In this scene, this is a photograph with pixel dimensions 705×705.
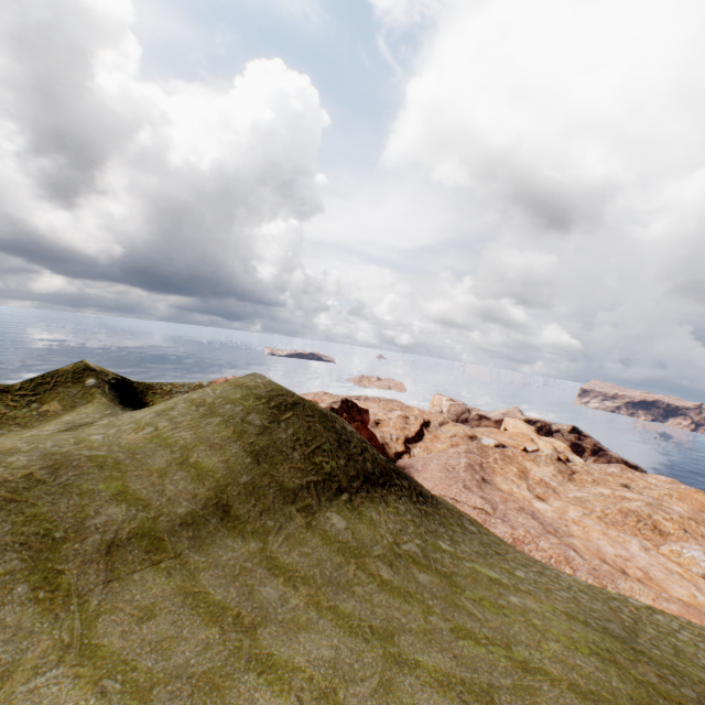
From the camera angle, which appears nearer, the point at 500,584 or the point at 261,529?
the point at 261,529

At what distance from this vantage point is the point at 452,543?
2075cm

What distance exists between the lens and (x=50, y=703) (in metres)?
7.16

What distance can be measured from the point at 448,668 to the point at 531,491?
37639mm

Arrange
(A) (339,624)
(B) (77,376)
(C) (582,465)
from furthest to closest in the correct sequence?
(C) (582,465) → (B) (77,376) → (A) (339,624)

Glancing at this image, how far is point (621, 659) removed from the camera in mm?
12836

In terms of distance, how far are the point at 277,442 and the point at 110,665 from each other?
12.1 meters

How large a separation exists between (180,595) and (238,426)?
9.66 m

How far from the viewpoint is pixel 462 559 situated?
18656mm

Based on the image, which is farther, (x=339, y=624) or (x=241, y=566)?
(x=241, y=566)

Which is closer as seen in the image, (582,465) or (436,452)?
(436,452)

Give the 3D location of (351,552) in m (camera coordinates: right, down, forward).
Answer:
(-0.02, 8.74, 15.41)

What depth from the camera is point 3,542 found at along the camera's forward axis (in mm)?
10594

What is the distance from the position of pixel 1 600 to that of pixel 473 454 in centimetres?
4758

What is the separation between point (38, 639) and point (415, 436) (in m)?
56.1

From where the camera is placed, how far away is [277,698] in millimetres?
8250

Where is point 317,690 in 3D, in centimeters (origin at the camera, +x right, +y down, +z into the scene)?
(-86, 834, 870)

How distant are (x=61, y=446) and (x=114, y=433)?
10.8ft

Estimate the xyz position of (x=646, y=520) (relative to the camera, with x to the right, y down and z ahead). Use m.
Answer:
(28.68, 16.41, 34.44)

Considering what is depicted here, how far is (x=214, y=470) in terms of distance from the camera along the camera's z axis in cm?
1670

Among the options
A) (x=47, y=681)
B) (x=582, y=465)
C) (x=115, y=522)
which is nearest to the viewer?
(x=47, y=681)

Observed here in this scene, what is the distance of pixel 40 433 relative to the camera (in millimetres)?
23172

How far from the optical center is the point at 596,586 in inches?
916
